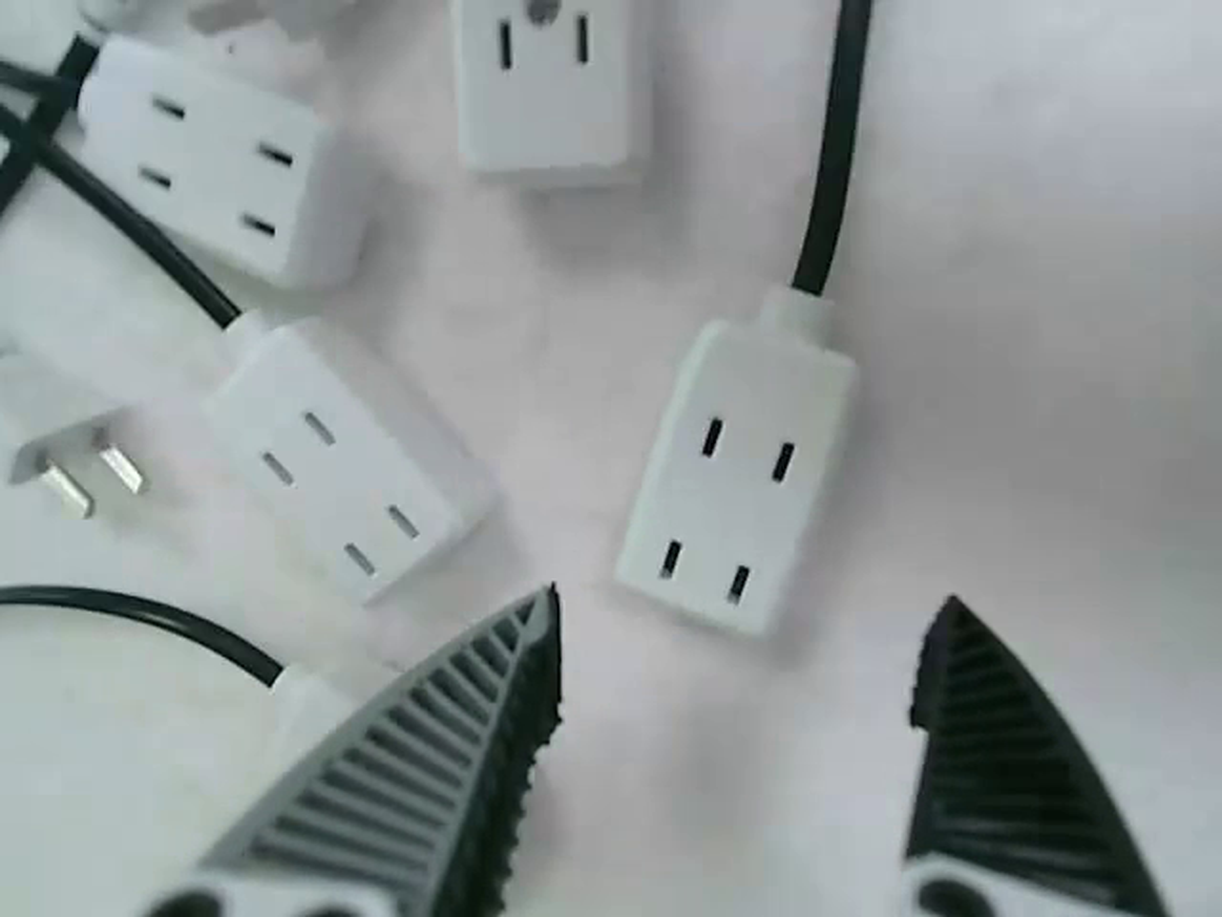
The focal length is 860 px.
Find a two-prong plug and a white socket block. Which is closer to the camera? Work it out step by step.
Two-prong plug: pixel (52, 419), depth ≈ 17.6 cm
White socket block: pixel (218, 157), depth ≈ 15.0 cm
Comparison: 15.0 < 17.6
Closer to the camera: white socket block
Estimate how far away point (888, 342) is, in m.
0.15
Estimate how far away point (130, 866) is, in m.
0.21
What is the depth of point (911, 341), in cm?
14.9
